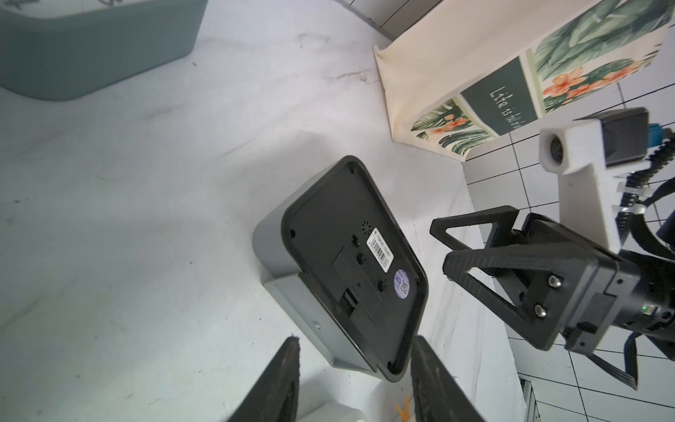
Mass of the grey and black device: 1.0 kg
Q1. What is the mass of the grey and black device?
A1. The grey and black device has a mass of 1.0 kg.

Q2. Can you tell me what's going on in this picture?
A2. A grey and black device lies on a pale marbled surface near a cream bag with a floral print, with a second robot gripper reaching in from the right and dark gripper fingers at the bottom edge.

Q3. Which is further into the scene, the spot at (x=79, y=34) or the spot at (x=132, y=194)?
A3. spot at (x=132, y=194)

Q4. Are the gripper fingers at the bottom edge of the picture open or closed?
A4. They are open.

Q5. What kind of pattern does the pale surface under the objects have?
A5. It has faint grey, marble-like veining.

